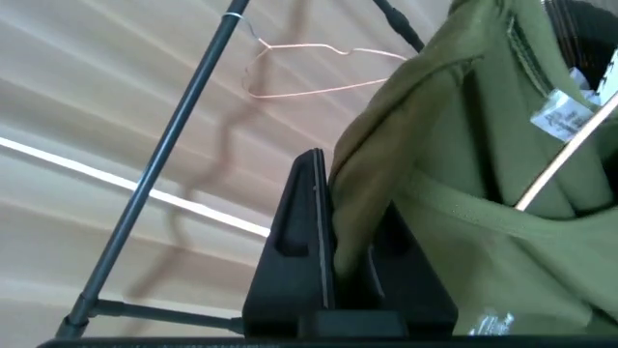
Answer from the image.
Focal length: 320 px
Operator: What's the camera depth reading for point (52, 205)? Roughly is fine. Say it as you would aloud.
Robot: twenty-three inches
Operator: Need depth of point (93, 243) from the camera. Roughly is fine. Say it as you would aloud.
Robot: twenty-five inches
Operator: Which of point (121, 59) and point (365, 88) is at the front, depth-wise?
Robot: point (121, 59)
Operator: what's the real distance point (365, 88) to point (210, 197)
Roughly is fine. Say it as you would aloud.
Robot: twenty-one inches
